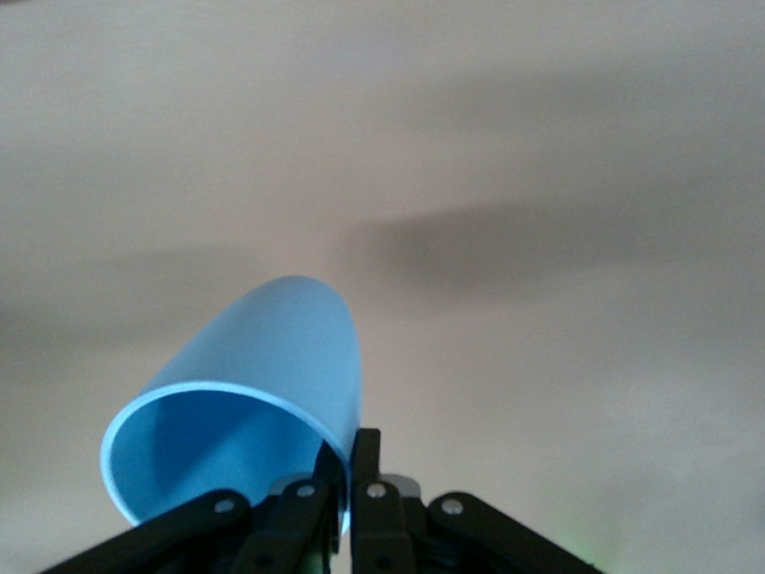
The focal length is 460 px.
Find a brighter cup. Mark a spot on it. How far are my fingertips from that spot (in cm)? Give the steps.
Where the fingertips would meet: pixel (355, 457), depth ≈ 16.4 cm
Brighter cup: pixel (237, 415), depth ≈ 20.2 cm
Ahead = object depth - fingertip depth = 20.2 - 16.4 = 3.8 cm
Right of the fingertips ≈ -5.4 cm
Down from the fingertips ≈ -0.4 cm
Distance = sqrt(ahead^2 + right^2 + down^2) = sqrt(3.8^2 + (-5.4)^2 + (-0.4)^2) = 6.6 cm
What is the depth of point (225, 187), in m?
0.326
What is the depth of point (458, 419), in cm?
44.0
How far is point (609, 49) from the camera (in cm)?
28.8
